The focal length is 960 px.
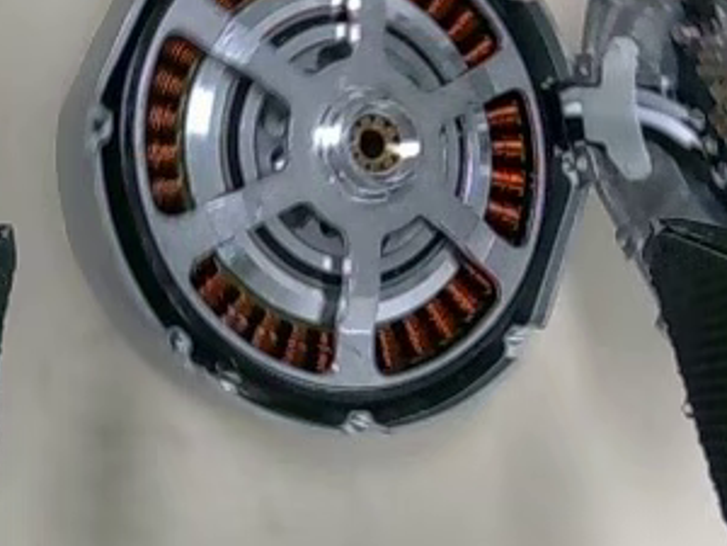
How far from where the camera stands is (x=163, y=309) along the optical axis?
15.1 cm

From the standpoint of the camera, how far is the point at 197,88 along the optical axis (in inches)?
5.98

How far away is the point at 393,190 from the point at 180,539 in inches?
2.93

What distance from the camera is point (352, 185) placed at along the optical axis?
167 millimetres

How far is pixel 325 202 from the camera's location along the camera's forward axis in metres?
0.16

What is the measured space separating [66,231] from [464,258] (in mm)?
72

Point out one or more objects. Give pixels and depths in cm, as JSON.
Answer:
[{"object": "motor housing", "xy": [175, 115], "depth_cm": 15.0}, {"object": "spoked rotor", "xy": [376, 144], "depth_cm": 17.0}]

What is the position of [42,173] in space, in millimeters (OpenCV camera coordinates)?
(-56, -17, 161)

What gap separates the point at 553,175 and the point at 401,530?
7.8cm

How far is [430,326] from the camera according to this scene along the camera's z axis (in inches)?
6.95

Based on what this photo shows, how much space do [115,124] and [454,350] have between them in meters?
0.07

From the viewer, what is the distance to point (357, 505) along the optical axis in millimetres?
199

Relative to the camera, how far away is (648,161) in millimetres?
173

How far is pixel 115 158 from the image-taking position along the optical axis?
14.8 cm

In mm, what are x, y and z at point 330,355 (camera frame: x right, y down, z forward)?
(-6, 14, 166)
